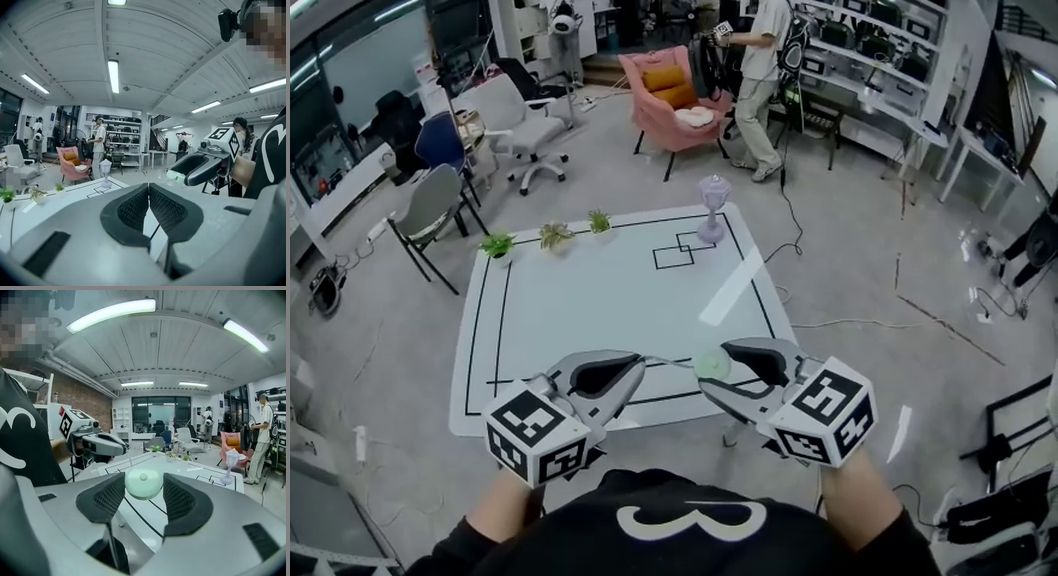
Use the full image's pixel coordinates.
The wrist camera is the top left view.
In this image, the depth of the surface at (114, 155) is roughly 3.0 m.
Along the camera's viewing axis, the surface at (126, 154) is 3.4 m out.
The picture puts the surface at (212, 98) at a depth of 2.4 m.
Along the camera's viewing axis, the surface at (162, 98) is 2.9 m out.
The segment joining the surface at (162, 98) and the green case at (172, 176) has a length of 3.3 m.
